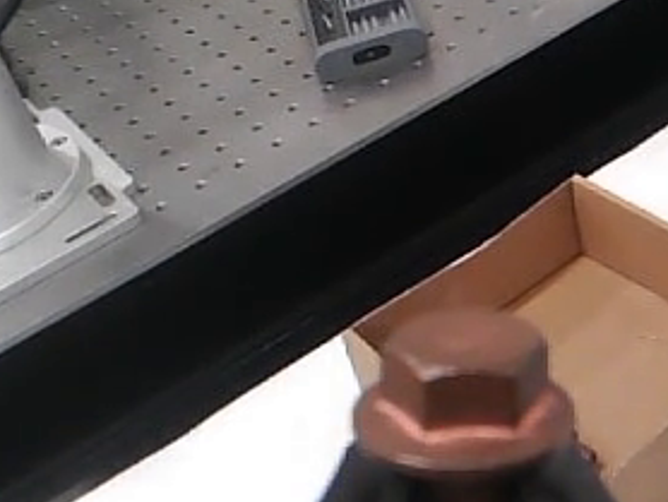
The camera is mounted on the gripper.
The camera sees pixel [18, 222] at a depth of 0.643 metres.
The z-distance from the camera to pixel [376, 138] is 0.649 metres.
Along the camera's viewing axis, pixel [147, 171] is 0.679 metres out.
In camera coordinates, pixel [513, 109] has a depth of 0.687 metres.
